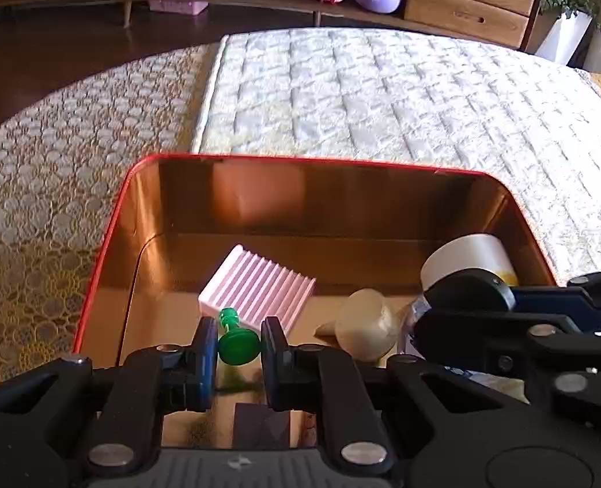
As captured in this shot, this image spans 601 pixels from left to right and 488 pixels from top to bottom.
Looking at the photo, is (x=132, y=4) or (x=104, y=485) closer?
(x=104, y=485)

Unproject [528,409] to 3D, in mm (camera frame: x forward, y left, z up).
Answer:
(69, -44, -31)

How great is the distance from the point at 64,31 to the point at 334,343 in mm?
1870

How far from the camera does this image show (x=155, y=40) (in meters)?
1.452

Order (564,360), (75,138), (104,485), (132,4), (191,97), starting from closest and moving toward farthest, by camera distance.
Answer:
(104,485) < (564,360) < (75,138) < (191,97) < (132,4)

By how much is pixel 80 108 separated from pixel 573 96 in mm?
557

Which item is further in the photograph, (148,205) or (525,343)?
(148,205)

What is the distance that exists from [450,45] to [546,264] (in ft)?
1.330

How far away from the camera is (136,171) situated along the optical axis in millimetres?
172

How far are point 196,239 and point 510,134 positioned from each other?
0.973ft

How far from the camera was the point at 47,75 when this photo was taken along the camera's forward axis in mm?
1248

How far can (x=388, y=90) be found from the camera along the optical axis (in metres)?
0.369

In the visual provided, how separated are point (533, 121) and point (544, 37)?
1.410 m

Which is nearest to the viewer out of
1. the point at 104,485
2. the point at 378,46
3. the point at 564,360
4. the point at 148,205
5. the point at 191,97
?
the point at 104,485

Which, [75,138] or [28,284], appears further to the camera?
[75,138]

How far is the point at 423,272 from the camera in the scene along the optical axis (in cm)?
19.7

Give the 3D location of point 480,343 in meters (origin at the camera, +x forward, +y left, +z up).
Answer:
(0.118, -0.054, -0.029)

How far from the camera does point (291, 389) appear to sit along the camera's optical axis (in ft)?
0.345

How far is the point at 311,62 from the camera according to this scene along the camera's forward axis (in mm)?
385

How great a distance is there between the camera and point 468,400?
79mm

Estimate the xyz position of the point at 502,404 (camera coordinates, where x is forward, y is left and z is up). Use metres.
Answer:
(0.074, -0.040, -0.031)

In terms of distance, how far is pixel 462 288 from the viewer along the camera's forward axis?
13.2 cm

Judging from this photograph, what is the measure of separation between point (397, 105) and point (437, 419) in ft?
1.075
